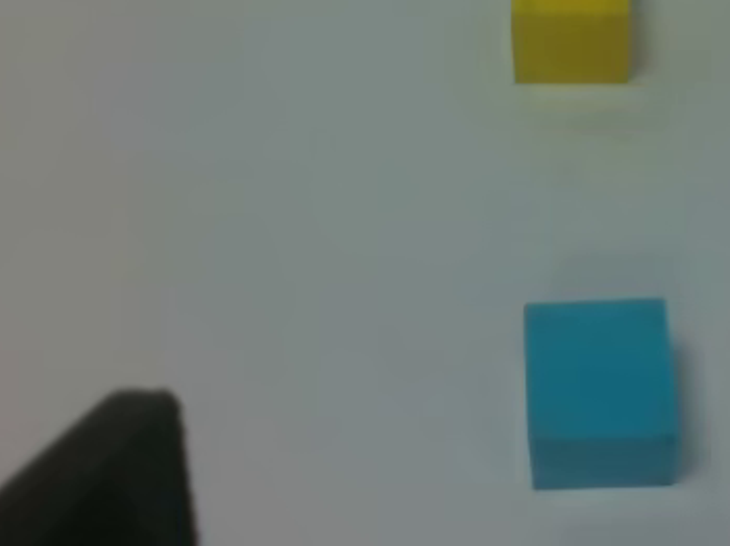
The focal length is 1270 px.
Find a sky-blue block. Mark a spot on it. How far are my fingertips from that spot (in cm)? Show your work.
Where the fingertips would meet: at (541, 434), depth ≈ 12.0 cm
Sky-blue block: at (601, 386), depth ≈ 34.2 cm
Forward = object depth - fingertip depth = 34.2 - 12.0 = 22.2 cm
Right of the fingertips ≈ 2.1 cm
Down from the fingertips ≈ 4.2 cm
Straight-line distance = sqrt(forward^2 + right^2 + down^2) = sqrt(22.2^2 + 2.1^2 + 4.2^2) = 22.7 cm
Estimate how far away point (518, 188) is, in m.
0.428
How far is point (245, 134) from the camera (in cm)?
44.7
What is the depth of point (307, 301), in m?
0.405
